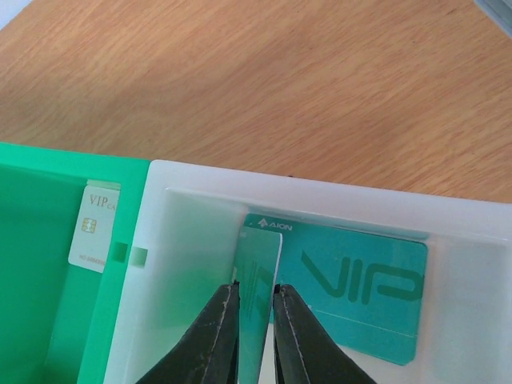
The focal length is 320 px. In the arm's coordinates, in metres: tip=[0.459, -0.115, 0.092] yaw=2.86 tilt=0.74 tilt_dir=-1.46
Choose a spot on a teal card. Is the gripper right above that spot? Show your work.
Teal card: at (360, 280)
Where the gripper would land: (255, 301)
Gap right in the picture: about 0.029 m
Gap up in the picture: about 0.003 m
Picture right, in the arm's axes = (cos(yaw), sin(yaw)) = (cos(2.86), sin(2.86)) = (-0.961, 0.278)
Picture up, in the arm's axes = (-sin(yaw), cos(yaw)) = (-0.278, -0.961)
Move = gap right * picture right + gap up * picture up = 0.029 * (-0.961, 0.278) + 0.003 * (-0.278, -0.961) = (-0.029, 0.005) m
Target = tip + move = (0.459, -0.115) + (-0.029, 0.005) = (0.430, -0.110) m
Distance to move = sqrt((-0.029)^2 + 0.005^2) = 0.029 m
Lined up (within 0.02 m)? 0.029 >= 0.02, so no
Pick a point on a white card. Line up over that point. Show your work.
White card: at (97, 215)
Where the gripper would land: (255, 301)
Gap right in the picture: about -0.134 m
Gap up in the picture: about 0.041 m
Picture right, in the arm's axes = (cos(yaw), sin(yaw)) = (cos(2.86), sin(2.86)) = (-0.961, 0.278)
Picture up, in the arm's axes = (-sin(yaw), cos(yaw)) = (-0.278, -0.961)
Move = gap right * picture right + gap up * picture up = -0.134 * (-0.961, 0.278) + 0.041 * (-0.278, -0.961) = (0.117, -0.077) m
Target = tip + move = (0.459, -0.115) + (0.117, -0.077) = (0.576, -0.192) m
Distance to move = sqrt(0.117^2 + (-0.077)^2) = 0.140 m
Lined up before moving (within 0.02 m)? 0.140 >= 0.02, so no
